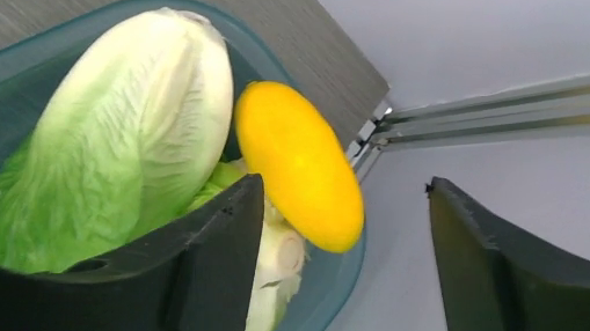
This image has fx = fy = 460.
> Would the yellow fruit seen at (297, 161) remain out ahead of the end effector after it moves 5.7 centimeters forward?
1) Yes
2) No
1) Yes
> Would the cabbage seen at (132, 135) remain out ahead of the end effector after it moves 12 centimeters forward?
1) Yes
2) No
2) No
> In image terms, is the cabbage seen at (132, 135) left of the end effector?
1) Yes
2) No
1) Yes
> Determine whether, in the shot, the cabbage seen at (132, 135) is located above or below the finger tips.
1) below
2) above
2) above
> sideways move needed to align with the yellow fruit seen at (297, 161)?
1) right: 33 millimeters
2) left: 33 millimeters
2) left: 33 millimeters
